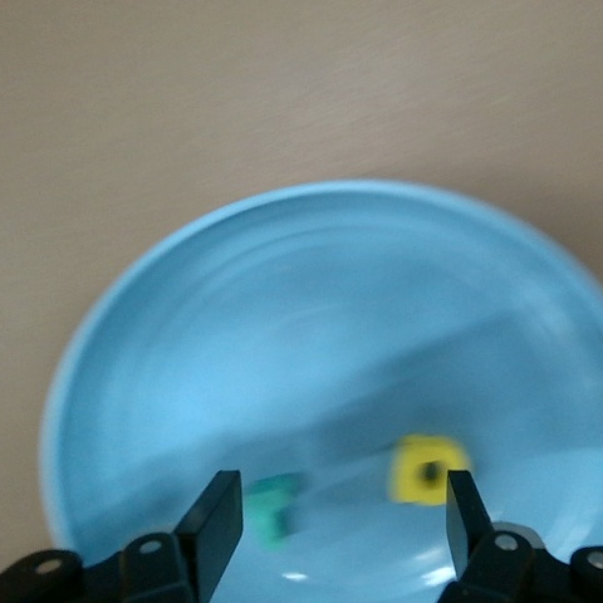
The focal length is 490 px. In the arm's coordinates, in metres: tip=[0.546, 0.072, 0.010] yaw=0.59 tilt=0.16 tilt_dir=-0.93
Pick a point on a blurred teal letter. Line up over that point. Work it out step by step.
Blurred teal letter: at (270, 503)
Going straight down, the gripper lands at: (345, 473)
Gap right in the picture ≈ -0.027 m
Gap up in the picture ≈ -0.010 m
Picture right, in the arm's axes = (cos(yaw), sin(yaw)) = (cos(0.59), sin(0.59)) = (0.831, 0.556)
Picture up, in the arm's axes = (-sin(yaw), cos(yaw)) = (-0.556, 0.831)
Move = gap right × picture right + gap up × picture up = -0.027 × (0.831, 0.556) + (-0.010) × (-0.556, 0.831) = (-0.017, -0.023) m
Goal = tip + move = (0.546, 0.072) + (-0.017, -0.023) = (0.529, 0.049) m
Distance to move = √((-0.017)² + (-0.023)²) = 0.029 m
Lined up before the move (within 0.02 m)? 0.029 ≥ 0.02, so no
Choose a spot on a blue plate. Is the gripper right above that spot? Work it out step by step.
Blue plate: at (346, 289)
Going straight down, the gripper lands at: (345, 473)
Gap right in the picture ≈ 0.003 m
Gap up in the picture ≈ 0.067 m
Picture right, in the arm's axes = (cos(yaw), sin(yaw)) = (cos(0.59), sin(0.59)) = (0.831, 0.556)
Picture up, in the arm's axes = (-sin(yaw), cos(yaw)) = (-0.556, 0.831)
Move = gap right × picture right + gap up × picture up = 0.003 × (0.831, 0.556) + 0.067 × (-0.556, 0.831) = (-0.035, 0.057) m
Goal = tip + move = (0.546, 0.072) + (-0.035, 0.057) = (0.511, 0.129) m
Distance to move = √((-0.035)² + 0.057²) = 0.067 m
Lined up (within 0.02 m)? 0.067 ≥ 0.02, so no
